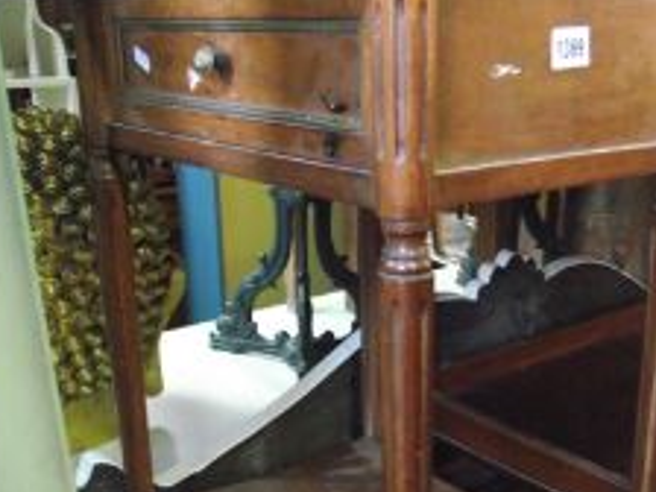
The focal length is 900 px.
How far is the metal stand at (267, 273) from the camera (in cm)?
136.3
